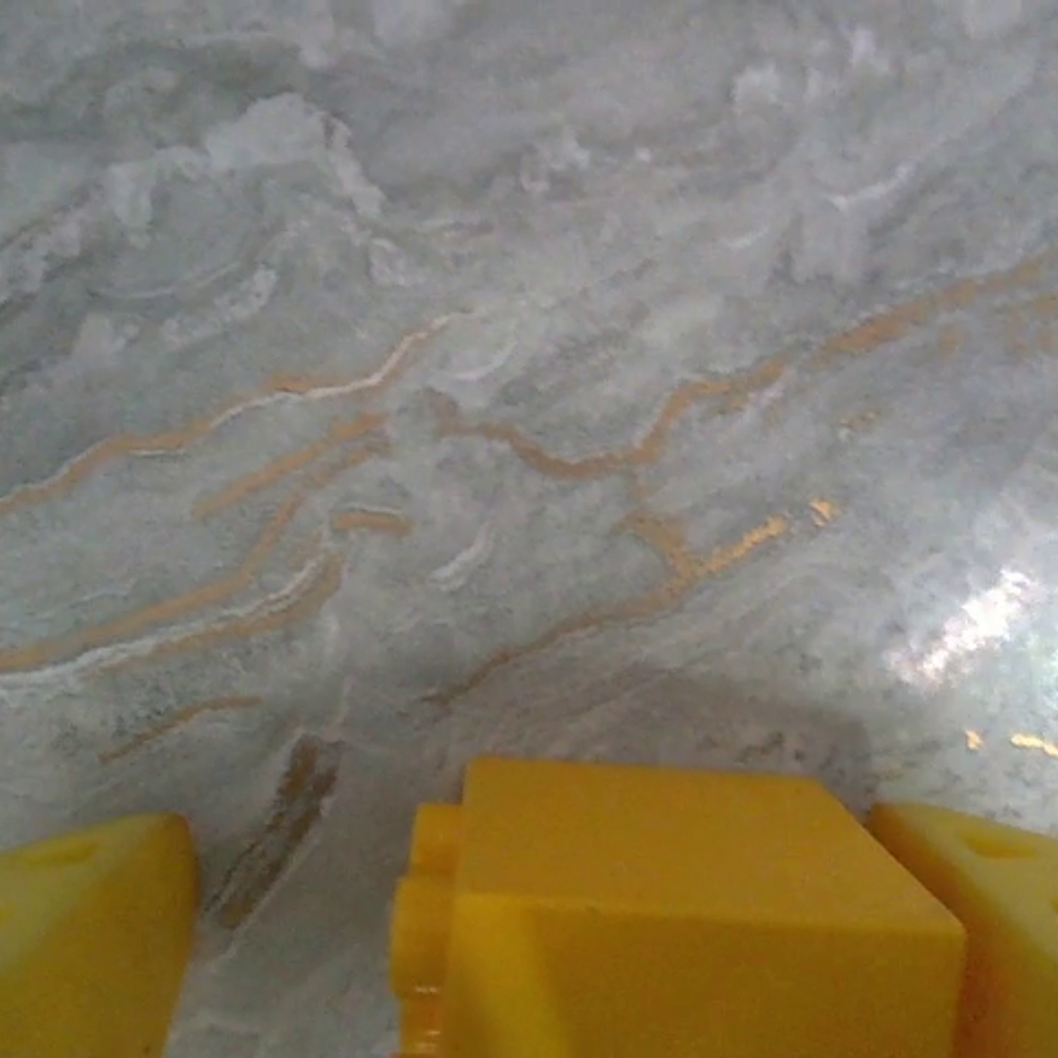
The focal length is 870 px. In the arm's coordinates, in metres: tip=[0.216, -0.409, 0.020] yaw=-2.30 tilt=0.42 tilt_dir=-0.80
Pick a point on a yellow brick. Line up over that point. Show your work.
Yellow brick: pixel (677, 904)
Where the gripper would land: (523, 855)
Error right in the image ≈ 0.010 m
Error up in the image ≈ 0.008 m (measured in the arm's xy plane; from this camera angle, the point appears below the landing spot)
Image right, in the arm's axes = (cos(yaw), sin(yaw)) = (cos(-2.30), sin(-2.30)) = (-0.666, -0.746)
Image up, in the arm's axes = (-sin(yaw), cos(yaw)) = (0.746, -0.666)
Move = error right × image right + error up × image up = 0.010 × (-0.666, -0.746) + 0.008 × (0.746, -0.666) = (-0.001, -0.013) m
Target = tip + move = (0.216, -0.409) + (-0.001, -0.013) = (0.215, -0.422) m
Length of the move = √((-0.001)² + (-0.013)²) = 0.013 m
Lined up to begin with (within 0.02 m)? 0.013 < 0.02, so yes
